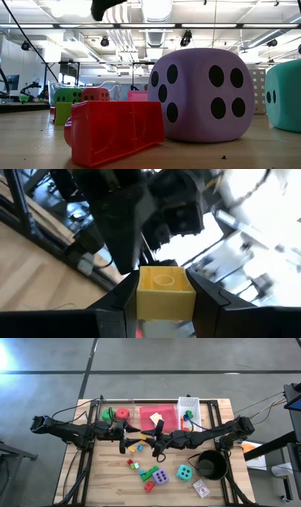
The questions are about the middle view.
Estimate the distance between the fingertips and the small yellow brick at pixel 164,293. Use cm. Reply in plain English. The gap from the gripper tips to the small yellow brick at pixel 164,293 is around 2.7 cm.
